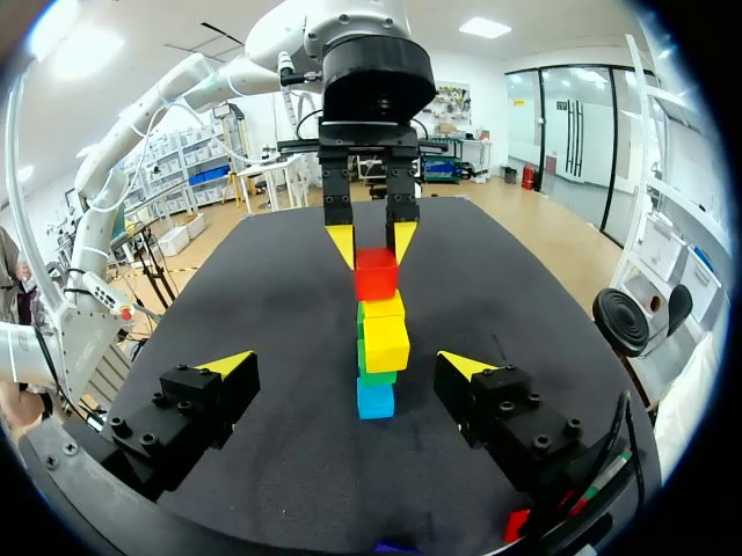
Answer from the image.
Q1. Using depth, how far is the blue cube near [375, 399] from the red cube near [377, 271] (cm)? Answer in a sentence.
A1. The actual distance between the blue cube near [375, 399] and the red cube near [377, 271] is close to 10.5 cm.

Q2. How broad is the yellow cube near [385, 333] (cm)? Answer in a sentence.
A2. From the image, the width of the yellow cube near [385, 333] is estimated at 2.9 cm.

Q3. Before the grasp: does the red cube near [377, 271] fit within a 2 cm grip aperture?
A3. No

